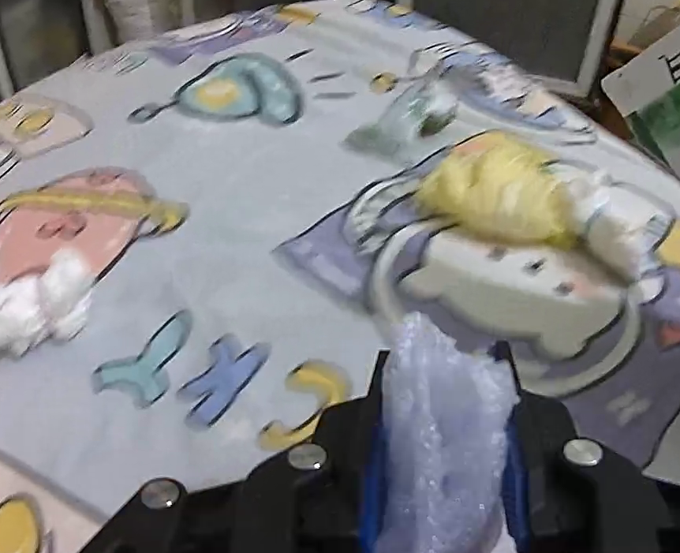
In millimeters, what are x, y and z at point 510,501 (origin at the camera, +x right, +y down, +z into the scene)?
(29, 42, 78)

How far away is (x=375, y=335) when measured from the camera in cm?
26.9

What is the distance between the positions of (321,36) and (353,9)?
12.8 cm

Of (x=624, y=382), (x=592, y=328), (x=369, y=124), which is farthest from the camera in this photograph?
(x=369, y=124)

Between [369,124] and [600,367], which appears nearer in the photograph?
[600,367]

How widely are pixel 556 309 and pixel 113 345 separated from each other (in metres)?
0.270

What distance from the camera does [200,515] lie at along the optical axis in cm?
7.5

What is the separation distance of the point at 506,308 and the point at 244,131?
271 mm

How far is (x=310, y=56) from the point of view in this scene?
0.512 metres

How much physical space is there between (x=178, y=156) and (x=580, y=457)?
1.269 feet

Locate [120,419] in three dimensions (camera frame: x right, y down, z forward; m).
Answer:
(-0.121, 0.076, 0.235)

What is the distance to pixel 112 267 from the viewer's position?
30.6cm

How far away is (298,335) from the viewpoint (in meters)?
0.270

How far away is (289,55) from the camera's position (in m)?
0.515

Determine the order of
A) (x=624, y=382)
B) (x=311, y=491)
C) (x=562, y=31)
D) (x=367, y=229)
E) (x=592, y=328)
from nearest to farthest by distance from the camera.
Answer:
(x=311, y=491) < (x=624, y=382) < (x=592, y=328) < (x=367, y=229) < (x=562, y=31)

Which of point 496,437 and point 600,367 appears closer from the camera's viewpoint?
point 496,437

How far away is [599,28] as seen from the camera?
3.597 feet

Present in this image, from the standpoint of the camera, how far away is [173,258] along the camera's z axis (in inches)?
12.25

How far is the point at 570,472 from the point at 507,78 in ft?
1.658

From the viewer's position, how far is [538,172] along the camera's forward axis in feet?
1.109

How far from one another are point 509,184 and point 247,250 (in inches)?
7.14

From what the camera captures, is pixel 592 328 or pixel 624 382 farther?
pixel 592 328

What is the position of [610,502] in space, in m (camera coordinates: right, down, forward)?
(0.039, 0.036, 0.060)
